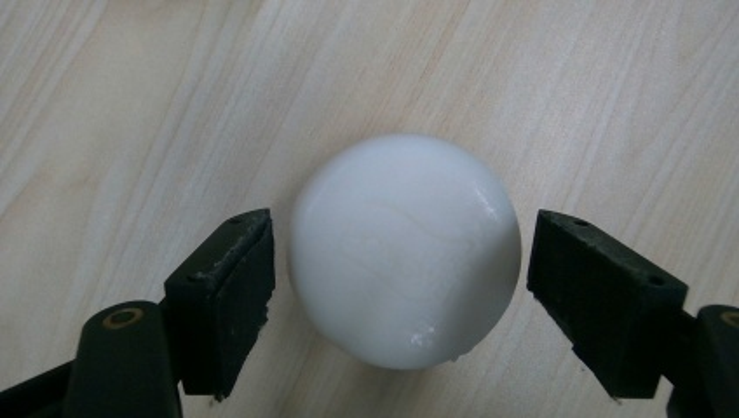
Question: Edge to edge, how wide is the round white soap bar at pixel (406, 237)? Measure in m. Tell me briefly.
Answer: Around 0.052 metres across.

